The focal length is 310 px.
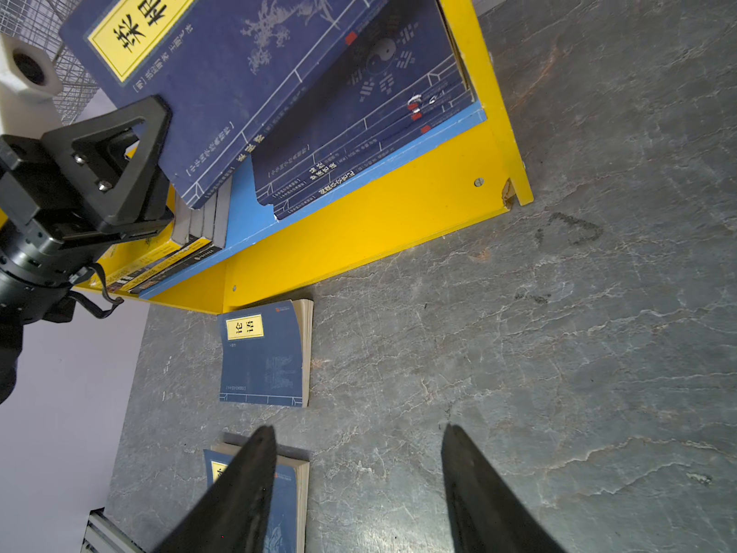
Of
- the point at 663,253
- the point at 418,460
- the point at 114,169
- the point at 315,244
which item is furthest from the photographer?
the point at 315,244

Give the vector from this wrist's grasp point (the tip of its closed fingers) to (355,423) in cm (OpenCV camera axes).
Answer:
(-1.2, 10.8, 26.2)

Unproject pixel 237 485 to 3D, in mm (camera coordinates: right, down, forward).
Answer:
(-29, 43, 68)

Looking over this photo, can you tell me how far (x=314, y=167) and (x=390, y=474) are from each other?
0.947ft

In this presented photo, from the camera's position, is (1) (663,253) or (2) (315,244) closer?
(1) (663,253)

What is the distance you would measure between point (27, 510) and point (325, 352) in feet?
2.262

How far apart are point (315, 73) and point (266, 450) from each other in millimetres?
170

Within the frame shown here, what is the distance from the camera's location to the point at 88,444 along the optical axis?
64.0 cm

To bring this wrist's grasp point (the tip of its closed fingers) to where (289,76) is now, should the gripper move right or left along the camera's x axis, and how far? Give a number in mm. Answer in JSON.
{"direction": "left", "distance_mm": 41}

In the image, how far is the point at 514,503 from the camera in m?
0.068

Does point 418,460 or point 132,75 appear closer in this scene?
point 132,75

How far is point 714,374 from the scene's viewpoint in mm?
221

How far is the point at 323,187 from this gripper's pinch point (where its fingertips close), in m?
0.195

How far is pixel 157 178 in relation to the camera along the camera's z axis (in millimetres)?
192

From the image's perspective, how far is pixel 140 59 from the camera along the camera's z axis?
6.92 inches

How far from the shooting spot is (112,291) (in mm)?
402

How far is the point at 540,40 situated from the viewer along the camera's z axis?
13.51 inches

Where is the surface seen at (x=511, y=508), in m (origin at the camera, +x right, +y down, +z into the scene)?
(0.029, 0.045, 0.067)

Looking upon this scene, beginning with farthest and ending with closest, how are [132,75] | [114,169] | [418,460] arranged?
[418,460]
[114,169]
[132,75]

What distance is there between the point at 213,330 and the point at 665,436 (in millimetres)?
595

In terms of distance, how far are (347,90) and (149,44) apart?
12.2 cm

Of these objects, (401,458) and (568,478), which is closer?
(568,478)

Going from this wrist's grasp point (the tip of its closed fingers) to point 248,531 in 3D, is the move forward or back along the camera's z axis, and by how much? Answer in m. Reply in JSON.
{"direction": "back", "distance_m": 0.018}

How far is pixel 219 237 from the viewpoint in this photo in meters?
0.331

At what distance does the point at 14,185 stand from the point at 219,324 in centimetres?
37.9

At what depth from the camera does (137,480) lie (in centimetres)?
58.4

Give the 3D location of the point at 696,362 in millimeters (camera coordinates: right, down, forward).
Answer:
(226, 56, 226)
